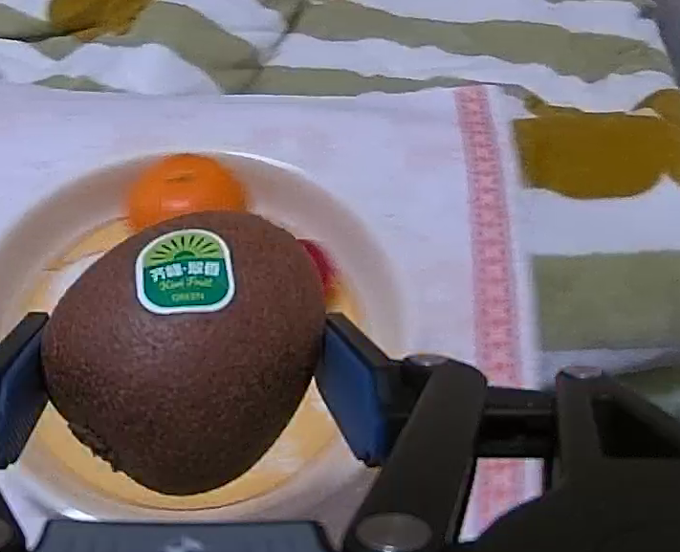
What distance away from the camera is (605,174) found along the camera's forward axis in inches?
22.31

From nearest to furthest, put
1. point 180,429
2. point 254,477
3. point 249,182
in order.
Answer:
point 180,429, point 254,477, point 249,182

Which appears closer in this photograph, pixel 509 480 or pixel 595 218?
pixel 509 480

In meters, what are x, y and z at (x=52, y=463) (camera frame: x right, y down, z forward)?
(-0.114, 0.081, 0.272)

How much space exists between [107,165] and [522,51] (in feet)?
1.98

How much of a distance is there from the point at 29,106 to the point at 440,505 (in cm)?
42.9

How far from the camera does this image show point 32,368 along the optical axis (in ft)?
0.38

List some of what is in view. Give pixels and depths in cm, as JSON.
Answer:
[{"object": "brown kiwi", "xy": [181, 353], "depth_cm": 11.5}, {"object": "white plate", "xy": [20, 239], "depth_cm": 32.1}]

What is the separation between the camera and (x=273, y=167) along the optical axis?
35.9 cm

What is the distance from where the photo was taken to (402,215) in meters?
0.39

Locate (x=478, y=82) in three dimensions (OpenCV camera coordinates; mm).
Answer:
(157, -205, 757)

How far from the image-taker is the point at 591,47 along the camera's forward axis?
80.4 centimetres

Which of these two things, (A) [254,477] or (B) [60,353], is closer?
(B) [60,353]

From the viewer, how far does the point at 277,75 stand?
76.2 cm

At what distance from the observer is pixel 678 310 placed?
1.740 feet

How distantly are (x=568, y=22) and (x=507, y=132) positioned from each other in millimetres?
489

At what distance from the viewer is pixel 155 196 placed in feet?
1.06

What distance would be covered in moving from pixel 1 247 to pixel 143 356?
235 millimetres
